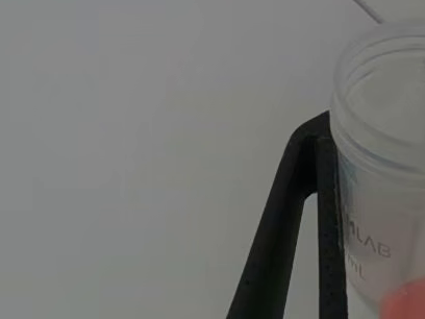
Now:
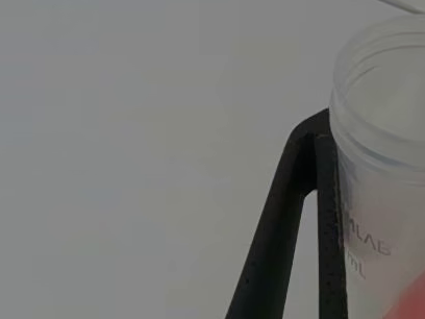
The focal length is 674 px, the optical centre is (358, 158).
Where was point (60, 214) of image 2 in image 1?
[31, 136]
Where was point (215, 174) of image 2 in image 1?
[186, 140]
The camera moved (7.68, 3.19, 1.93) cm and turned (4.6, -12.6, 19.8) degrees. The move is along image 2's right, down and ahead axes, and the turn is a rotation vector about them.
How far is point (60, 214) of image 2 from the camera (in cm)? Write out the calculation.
In image 1: (31, 136)
Lens distortion: small
Without the rotation = (31, 136) rotated by (-4.6, 12.6, -19.8) degrees = (215, 269)
Shift in x = 215 − 60 = 155 px
Pixels from centre = 215 − 358 = -143 px
Depth = (focal length × move right − pixels from centre × move ahead) / shift = (674 × 7.68 − (-143) × 1.93) / 155 = (5176.32 − (-275.99)) / 155 = 5452.31 / 155 = 35.2 cm
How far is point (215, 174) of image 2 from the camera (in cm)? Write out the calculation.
In image 1: (186, 140)
Lens distortion: small
Without the rotation = (186, 140) rotated by (-4.6, 12.6, -19.8) degrees = (348, 226)
Shift in x = 348 − 215 = 133 px
Pixels from centre = 348 − 358 = -10 px
Depth = (focal length × move right − pixels from centre × move ahead) / shift = (674 × 7.68 − (-10) × 1.93) / 133 = (5176.32 − (-19.3)) / 133 = 5195.62 / 133 = 39.1 cm
